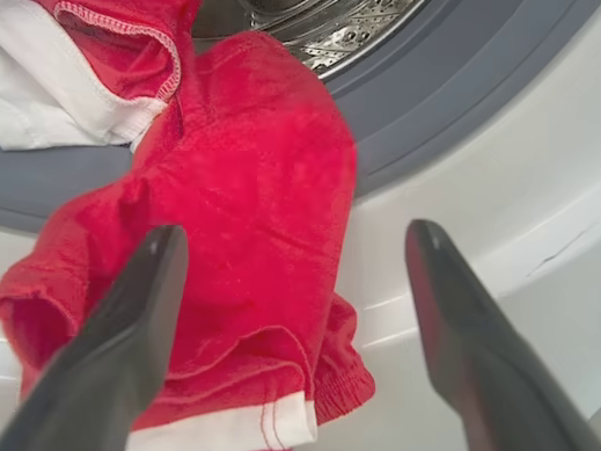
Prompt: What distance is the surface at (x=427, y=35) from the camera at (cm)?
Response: 23.1

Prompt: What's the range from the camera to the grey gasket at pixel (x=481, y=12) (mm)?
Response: 207

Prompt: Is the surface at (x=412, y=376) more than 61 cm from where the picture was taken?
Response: no

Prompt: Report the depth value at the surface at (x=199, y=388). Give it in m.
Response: 0.215

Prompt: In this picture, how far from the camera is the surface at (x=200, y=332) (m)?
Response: 0.220

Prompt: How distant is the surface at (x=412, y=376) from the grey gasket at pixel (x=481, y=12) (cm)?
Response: 19.7

